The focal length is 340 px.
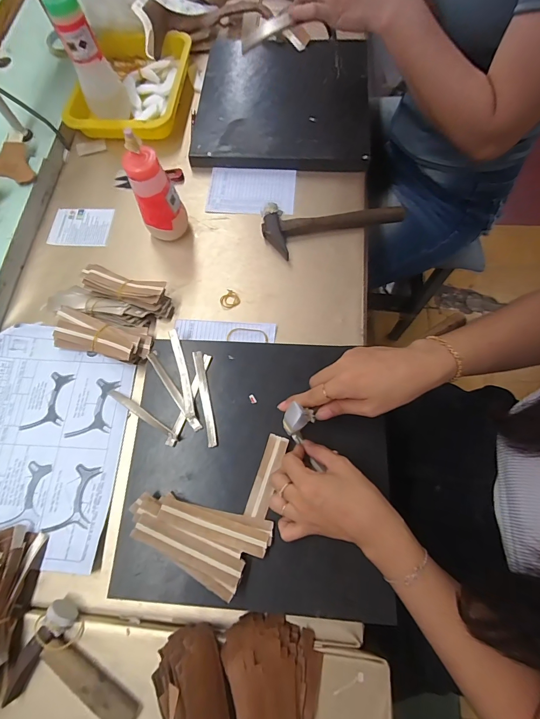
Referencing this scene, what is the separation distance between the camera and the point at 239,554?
1.179 feet

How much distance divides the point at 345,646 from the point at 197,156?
702 mm

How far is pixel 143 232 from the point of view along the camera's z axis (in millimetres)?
548

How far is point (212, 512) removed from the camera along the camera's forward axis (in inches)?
15.03

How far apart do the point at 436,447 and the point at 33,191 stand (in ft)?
2.411

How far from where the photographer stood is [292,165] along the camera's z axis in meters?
0.563

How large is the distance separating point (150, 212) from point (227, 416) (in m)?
0.306

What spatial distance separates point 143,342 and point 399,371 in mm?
322

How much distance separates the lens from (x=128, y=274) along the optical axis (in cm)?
52.8

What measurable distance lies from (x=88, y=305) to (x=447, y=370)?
0.456 meters

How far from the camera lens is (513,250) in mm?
1262

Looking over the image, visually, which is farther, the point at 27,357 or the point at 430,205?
the point at 430,205

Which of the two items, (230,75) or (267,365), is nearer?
(267,365)

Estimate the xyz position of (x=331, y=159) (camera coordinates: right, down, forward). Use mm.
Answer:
(101, -326, 553)

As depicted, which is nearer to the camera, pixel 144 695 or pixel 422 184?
pixel 144 695

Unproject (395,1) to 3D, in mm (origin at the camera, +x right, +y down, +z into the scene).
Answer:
(144, -413, 391)

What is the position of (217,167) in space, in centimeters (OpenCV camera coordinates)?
(-8.8, -32.6, 57.5)

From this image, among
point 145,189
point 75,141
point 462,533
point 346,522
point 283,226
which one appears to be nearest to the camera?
point 346,522

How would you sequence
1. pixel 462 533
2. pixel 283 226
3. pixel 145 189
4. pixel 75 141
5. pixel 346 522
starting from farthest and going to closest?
pixel 75 141
pixel 283 226
pixel 145 189
pixel 462 533
pixel 346 522

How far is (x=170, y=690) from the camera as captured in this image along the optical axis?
0.317 metres

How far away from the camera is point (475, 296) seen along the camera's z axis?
4.163ft

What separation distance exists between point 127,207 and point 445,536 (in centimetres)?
66.1

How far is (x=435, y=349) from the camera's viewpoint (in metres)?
0.345
